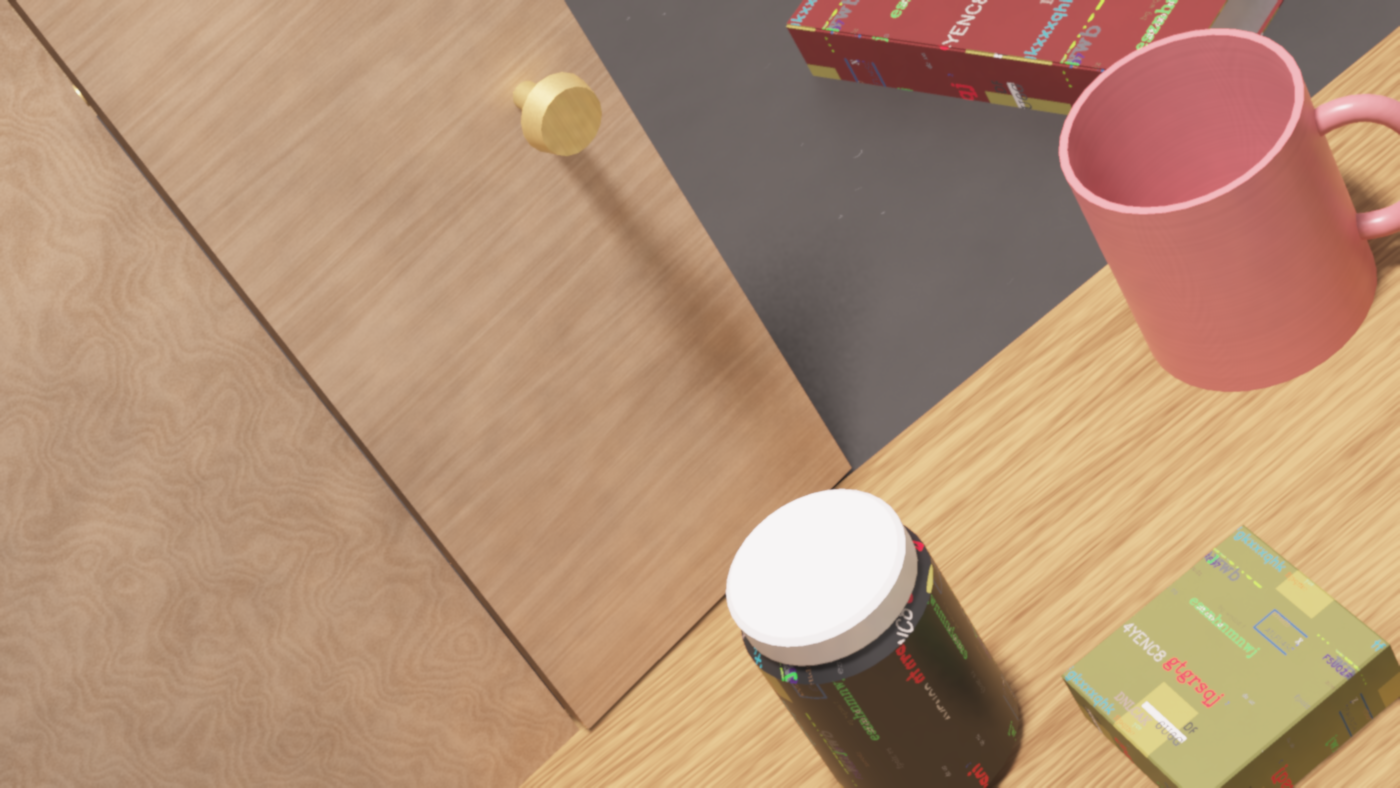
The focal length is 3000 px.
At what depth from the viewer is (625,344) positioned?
1072 mm

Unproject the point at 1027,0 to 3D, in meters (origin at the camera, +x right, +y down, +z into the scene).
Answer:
(0.137, -0.165, 1.259)

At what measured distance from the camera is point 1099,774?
1.026m

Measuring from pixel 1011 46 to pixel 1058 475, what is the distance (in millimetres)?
213

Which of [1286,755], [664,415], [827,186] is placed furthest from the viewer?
[827,186]

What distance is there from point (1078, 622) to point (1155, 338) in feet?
0.378

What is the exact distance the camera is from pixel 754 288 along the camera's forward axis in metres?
1.263

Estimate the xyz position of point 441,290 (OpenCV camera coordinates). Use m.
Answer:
(-0.087, -0.035, 1.013)

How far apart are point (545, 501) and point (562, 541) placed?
2.0 centimetres

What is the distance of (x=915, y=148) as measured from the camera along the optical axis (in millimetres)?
1277

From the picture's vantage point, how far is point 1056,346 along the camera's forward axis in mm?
1166

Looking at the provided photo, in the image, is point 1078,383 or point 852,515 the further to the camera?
point 1078,383

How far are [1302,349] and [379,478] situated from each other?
339 mm

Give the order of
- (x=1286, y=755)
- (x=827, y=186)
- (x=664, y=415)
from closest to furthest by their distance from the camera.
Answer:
1. (x=1286, y=755)
2. (x=664, y=415)
3. (x=827, y=186)

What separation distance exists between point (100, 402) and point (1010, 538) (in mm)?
347

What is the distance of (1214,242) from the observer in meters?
1.053

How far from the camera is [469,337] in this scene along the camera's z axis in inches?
40.48

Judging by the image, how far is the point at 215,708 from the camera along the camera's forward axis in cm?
103.7

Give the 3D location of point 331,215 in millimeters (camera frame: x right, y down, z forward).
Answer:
(-120, -58, 975)

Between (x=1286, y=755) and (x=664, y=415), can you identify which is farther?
(x=664, y=415)

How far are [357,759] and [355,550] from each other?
0.088m

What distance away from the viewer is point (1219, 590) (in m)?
1.021
